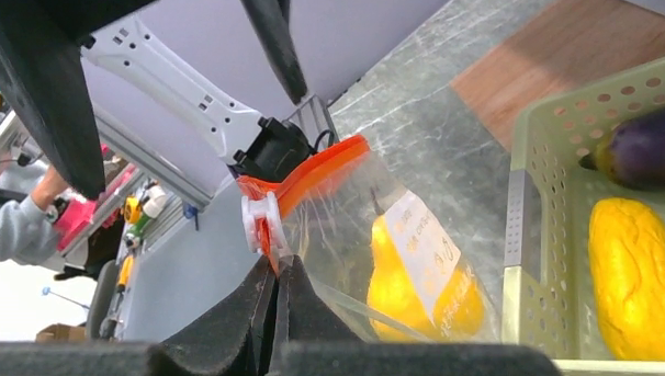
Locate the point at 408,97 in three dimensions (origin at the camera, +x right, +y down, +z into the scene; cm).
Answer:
(10.3, -12.5, 66.7)

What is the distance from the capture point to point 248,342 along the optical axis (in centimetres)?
7.7

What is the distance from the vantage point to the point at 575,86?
464mm

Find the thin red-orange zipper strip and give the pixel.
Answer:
[322, 167]

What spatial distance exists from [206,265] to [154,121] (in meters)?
0.272

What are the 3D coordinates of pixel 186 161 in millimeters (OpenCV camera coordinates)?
(-275, -49, 874)

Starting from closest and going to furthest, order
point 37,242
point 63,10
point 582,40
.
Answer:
point 63,10 → point 582,40 → point 37,242

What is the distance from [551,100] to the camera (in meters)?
0.370

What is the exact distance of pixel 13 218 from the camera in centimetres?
121.1

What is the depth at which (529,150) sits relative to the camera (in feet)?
1.186

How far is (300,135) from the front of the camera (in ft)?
1.833

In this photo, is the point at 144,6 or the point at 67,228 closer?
the point at 144,6

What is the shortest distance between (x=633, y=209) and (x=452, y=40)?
41.8 cm

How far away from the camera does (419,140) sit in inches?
23.22

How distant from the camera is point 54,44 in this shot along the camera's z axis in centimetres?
13.6

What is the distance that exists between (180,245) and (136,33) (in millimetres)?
491

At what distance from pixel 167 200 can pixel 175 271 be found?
0.291m

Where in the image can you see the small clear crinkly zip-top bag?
[375, 229]

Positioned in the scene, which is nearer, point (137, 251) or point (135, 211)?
point (137, 251)
